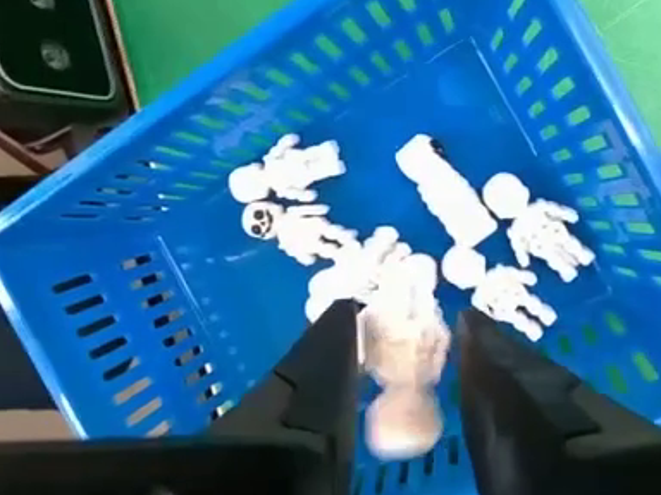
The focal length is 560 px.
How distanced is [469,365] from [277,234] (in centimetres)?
9.7

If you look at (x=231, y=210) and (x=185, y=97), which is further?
(x=231, y=210)

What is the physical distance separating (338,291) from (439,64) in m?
0.075

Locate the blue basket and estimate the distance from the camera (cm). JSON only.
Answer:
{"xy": [610, 219], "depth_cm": 13.7}

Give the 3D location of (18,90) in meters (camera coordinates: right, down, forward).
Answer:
(-0.085, -0.043, 0.154)

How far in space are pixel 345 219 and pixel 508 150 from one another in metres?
0.054

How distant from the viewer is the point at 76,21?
17.7 centimetres

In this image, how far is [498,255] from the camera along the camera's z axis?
0.537 feet

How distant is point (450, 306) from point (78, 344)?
10.8 cm

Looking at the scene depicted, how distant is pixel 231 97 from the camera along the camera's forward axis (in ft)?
0.439

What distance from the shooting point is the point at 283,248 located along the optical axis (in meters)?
0.184

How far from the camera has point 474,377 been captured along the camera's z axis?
0.287ft

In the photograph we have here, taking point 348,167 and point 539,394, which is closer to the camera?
point 539,394

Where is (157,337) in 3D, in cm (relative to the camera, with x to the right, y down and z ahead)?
(-5.5, 2.9, 18.0)

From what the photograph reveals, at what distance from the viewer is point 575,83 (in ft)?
0.372

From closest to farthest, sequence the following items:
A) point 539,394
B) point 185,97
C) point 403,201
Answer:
point 539,394, point 185,97, point 403,201

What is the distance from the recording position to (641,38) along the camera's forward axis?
155 mm

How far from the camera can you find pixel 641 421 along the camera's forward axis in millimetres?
62
